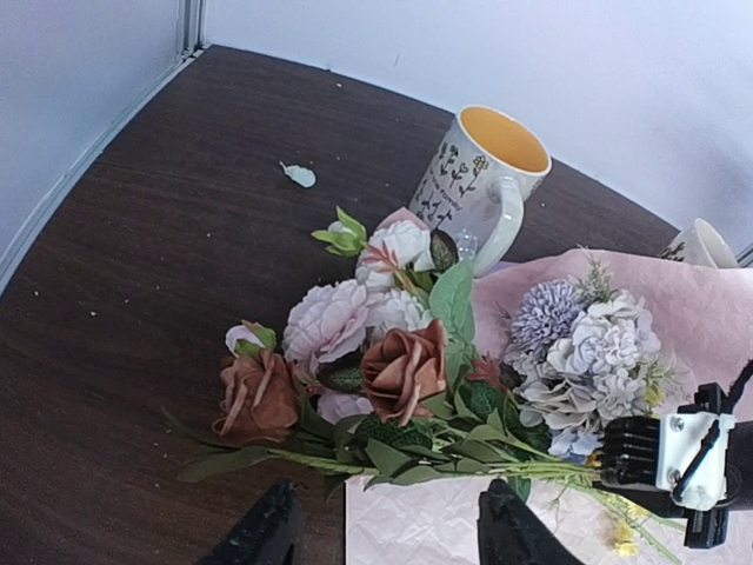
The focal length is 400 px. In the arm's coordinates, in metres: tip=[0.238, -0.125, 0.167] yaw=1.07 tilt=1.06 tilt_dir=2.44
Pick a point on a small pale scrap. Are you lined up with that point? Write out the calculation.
Small pale scrap: pixel (299, 175)
Where the gripper would land if lowered vertically: (304, 513)
Offset right in the picture ≈ -0.040 m
Offset up in the picture ≈ 0.279 m
Picture right, in the arm's axes = (cos(yaw), sin(yaw)) = (cos(1.07), sin(1.07)) = (0.480, 0.877)
Picture up, in the arm's axes = (-sin(yaw), cos(yaw)) = (-0.877, 0.480)
Move = offset right × picture right + offset up × picture up = -0.040 × (0.480, 0.877) + 0.279 × (-0.877, 0.480) = (-0.264, 0.099) m
Goal = tip + move = (0.238, -0.125) + (-0.264, 0.099) = (-0.026, -0.026) m
Distance to move = √((-0.264)² + 0.099²) = 0.282 m
Lined up (within 0.02 m)? 0.282 ≥ 0.02, so no
